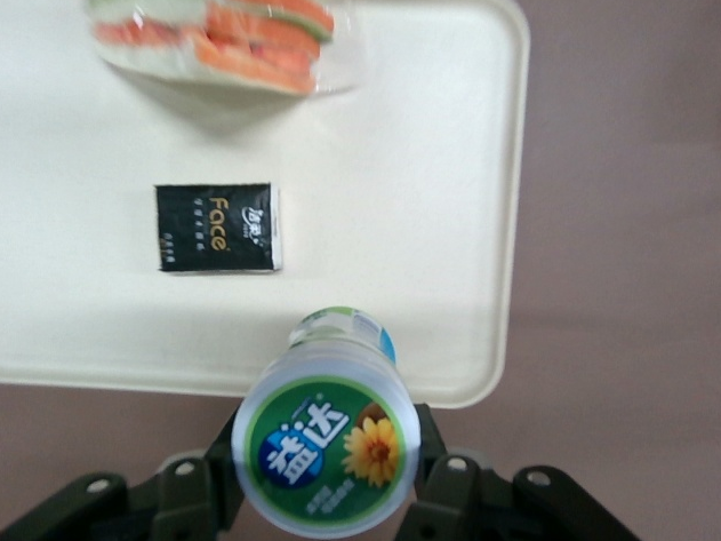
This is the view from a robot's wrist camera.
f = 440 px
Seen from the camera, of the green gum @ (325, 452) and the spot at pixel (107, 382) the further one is the spot at pixel (107, 382).
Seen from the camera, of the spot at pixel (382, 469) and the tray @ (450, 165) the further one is the tray @ (450, 165).
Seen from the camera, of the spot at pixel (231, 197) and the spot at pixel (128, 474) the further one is the spot at pixel (128, 474).
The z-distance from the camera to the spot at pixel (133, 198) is 30.4 cm.
